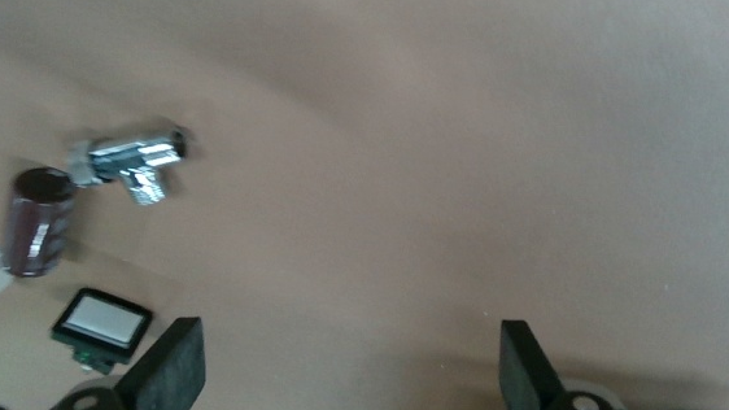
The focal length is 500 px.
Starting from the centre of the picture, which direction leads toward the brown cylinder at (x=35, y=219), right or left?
left

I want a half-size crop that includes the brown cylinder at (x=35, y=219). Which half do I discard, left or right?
right

